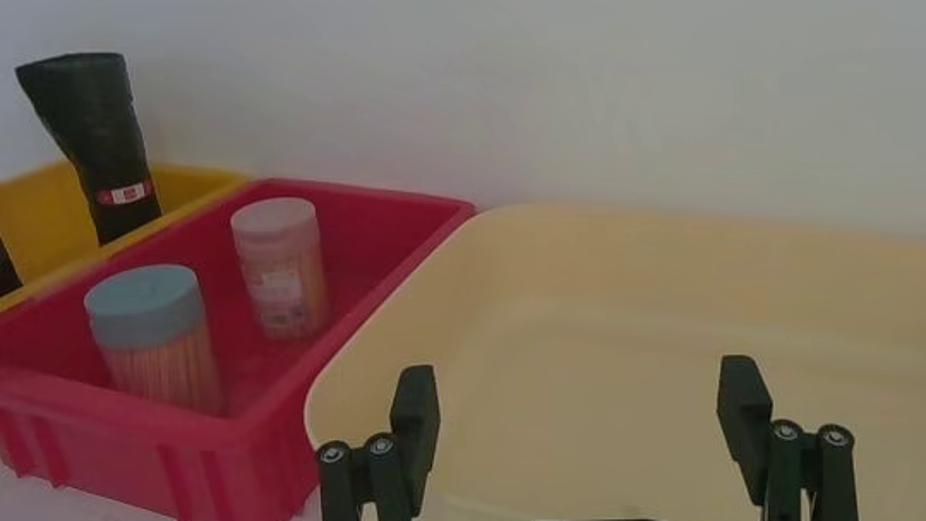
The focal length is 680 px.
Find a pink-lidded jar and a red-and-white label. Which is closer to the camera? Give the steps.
Pink-lidded jar: at (276, 232), depth ≈ 39.1 cm
Red-and-white label: at (134, 192), depth ≈ 45.9 cm
Depths: 39.1 < 45.9
Closer to the camera: pink-lidded jar
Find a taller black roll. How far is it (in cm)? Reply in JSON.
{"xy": [78, 93], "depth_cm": 41.7}
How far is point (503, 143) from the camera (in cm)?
44.7
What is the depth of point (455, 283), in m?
0.396
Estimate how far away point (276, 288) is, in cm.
40.5
